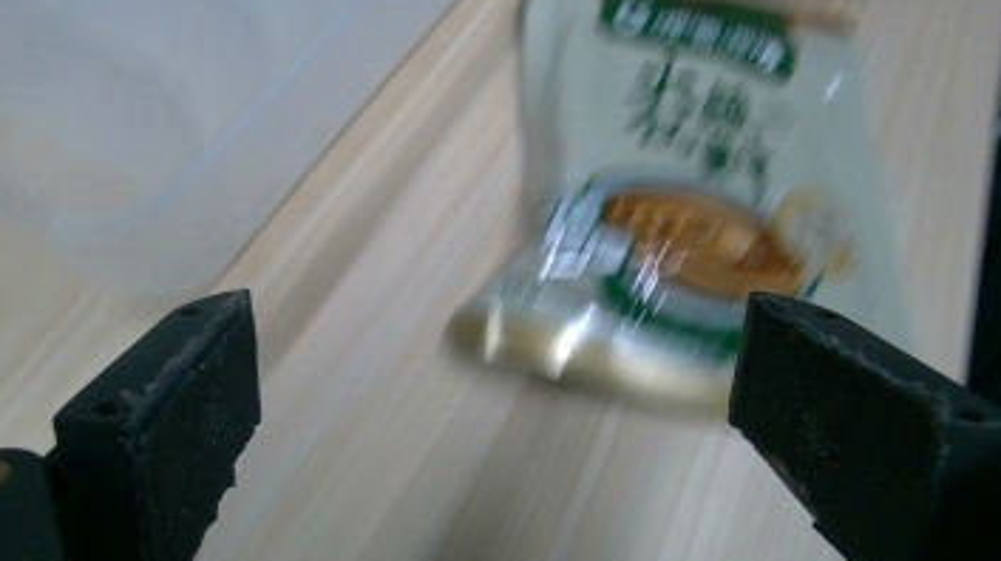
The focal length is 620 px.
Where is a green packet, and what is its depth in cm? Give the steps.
Position in the image: (704, 168)
Edges: (527, 164), (887, 244)
Size in pixels = sqrt((887 - 527)**2 + (244 - 164)**2) = 369 px
Physical size ~ 11.4 cm
Depth = focal length * physical size / size in pixels = 620 * 11.4 / 369 = 19.2 cm
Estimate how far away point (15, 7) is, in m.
0.23
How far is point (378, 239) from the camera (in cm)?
18.4
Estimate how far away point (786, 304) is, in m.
0.09
